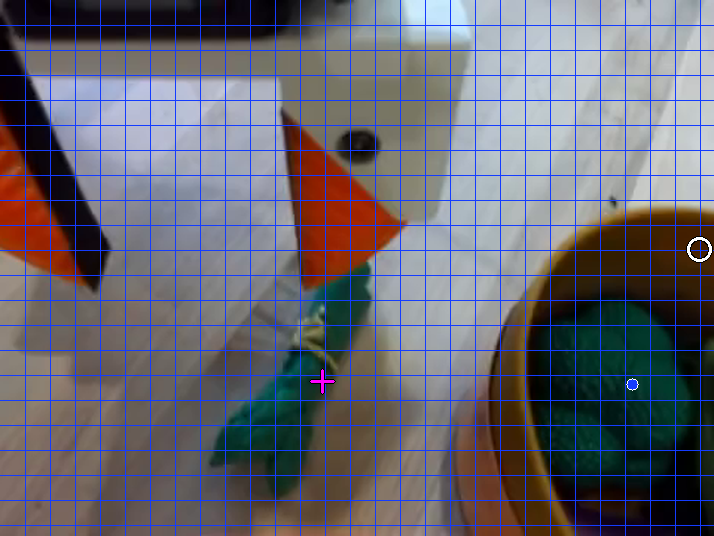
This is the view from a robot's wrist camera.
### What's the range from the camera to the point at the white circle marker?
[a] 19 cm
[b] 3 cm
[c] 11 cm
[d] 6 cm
a

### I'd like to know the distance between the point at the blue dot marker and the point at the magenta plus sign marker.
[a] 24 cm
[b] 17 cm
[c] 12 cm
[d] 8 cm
c

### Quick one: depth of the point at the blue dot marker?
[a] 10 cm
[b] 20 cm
b

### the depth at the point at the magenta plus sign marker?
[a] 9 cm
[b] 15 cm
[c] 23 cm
c

